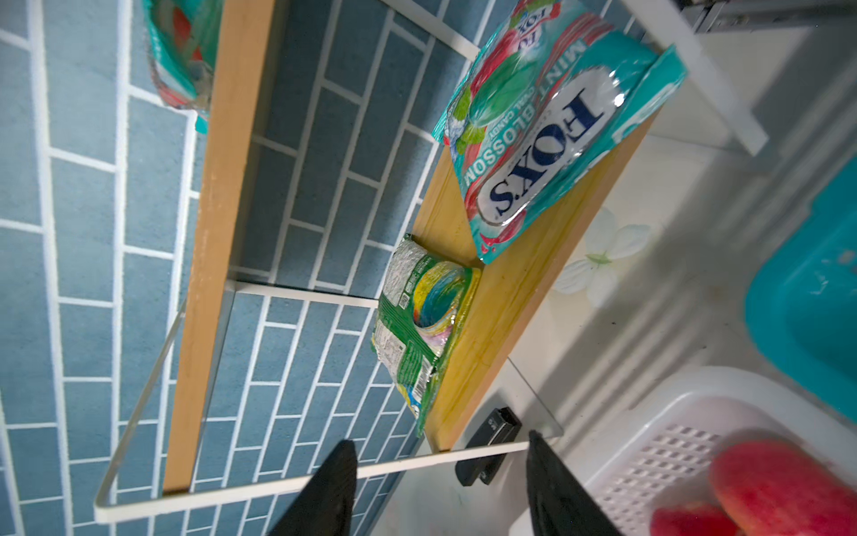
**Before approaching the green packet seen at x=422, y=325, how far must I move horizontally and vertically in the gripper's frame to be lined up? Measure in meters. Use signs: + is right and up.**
[-0.008, -0.055]

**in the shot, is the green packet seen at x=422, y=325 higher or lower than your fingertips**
higher

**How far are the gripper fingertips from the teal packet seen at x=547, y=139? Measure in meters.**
0.163

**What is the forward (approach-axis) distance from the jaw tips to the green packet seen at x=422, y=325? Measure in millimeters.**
144

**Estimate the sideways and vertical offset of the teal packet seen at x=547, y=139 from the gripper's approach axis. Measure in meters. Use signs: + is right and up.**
[0.067, 0.077]

